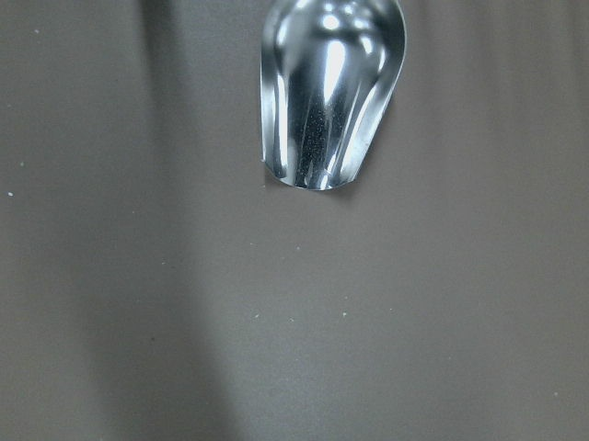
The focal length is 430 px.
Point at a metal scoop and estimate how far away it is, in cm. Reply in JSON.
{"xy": [334, 52], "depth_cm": 29.2}
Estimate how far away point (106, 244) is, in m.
0.314
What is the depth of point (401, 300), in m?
0.333
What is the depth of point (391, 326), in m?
0.333
